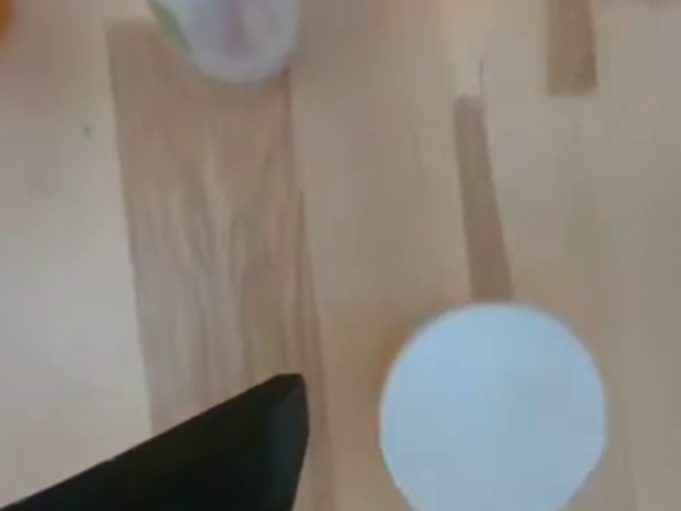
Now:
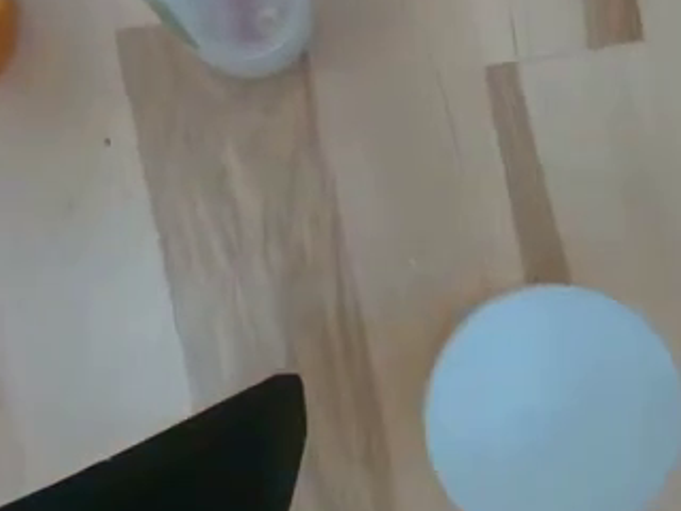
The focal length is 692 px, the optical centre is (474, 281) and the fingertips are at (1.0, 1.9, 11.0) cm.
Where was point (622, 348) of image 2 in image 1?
[562, 360]
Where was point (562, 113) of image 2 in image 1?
[519, 149]
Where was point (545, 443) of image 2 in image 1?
[488, 438]
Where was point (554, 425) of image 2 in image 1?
[497, 423]
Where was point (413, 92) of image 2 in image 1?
[385, 114]
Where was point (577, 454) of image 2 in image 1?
[515, 448]
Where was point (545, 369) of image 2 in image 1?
[494, 374]
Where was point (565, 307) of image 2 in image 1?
[513, 323]
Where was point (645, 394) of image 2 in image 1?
[578, 401]
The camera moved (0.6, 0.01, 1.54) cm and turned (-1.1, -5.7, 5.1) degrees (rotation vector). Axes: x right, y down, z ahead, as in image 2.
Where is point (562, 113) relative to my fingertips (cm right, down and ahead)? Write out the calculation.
Match in image 1: (519, 149)
Lens distortion: small
Without the rotation = (519, 149) rotated by (1.1, 5.7, -5.1) degrees = (576, 127)
Shift in x = 576 - 562 = 14 px
Pixels from centre = 576 - 474 = 102 px
Depth = (focal length × move right - pixels from centre × move ahead) / shift = (692 × 0.6 - 102 × 1.54) / 14 = (415.2 - 157.08) / 14 = 258.12 / 14 = 18.4 cm
Right of the camera = (x - centre x) × depth / focal length = (562 - 474) × 18.4 / 692 = 2.3 cm
Down from the camera = (y - centre y) × depth / focal length = (113 - 281) × 18.4 / 692 = -4.5 cm
From the fingertips = (right, down, depth) - fingertips = (2.3, -4.5, 18.4) - (1.0, 1.9, 11.0) = (1.3, -6.4, 7.4) cm
Would closing now pinch that exact spot? no
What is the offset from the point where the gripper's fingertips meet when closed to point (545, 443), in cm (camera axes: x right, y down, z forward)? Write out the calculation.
Match in image 1: (488, 438)
Lens distortion: small
Without the rotation = (488, 438) rotated by (1.1, 5.7, -5.1) degrees = (570, 420)
Shift in x = 570 - 545 = 25 px
Pixels from centre = 570 - 474 = 96 px
Depth = (focal length × move right - pixels from centre × move ahead) / shift = (692 × 0.6 - 96 × 1.54) / 25 = (415.2 - 147.84) / 25 = 267.36 / 25 = 10.7 cm
Right of the camera = (x - centre x) × depth / focal length = (545 - 474) × 10.7 / 692 = 1.1 cm
Down from the camera = (y - centre y) × depth / focal length = (443 - 281) × 10.7 / 692 = 2.5 cm
From the fingertips = (right, down, depth) - fingertips = (1.1, 2.5, 10.7) - (1.0, 1.9, 11.0) = (0.1, 0.6, -0.3) cm
Would closing now pinch that exact spot? yes
